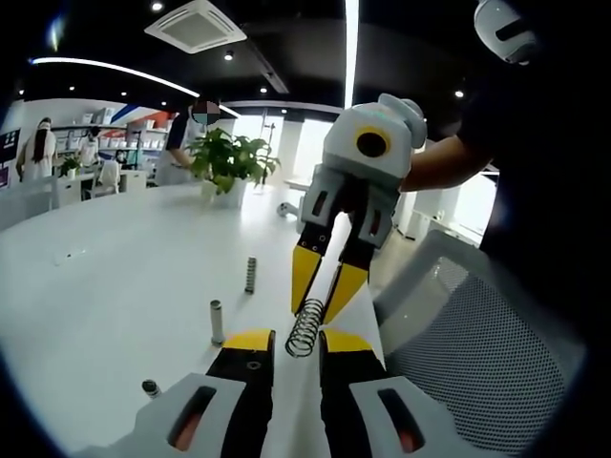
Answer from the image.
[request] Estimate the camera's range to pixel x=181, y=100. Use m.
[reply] 3.555 m.
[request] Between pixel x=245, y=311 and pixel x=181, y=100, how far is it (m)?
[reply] 5.639 m.
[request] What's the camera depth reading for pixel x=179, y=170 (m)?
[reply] 1.204 m.
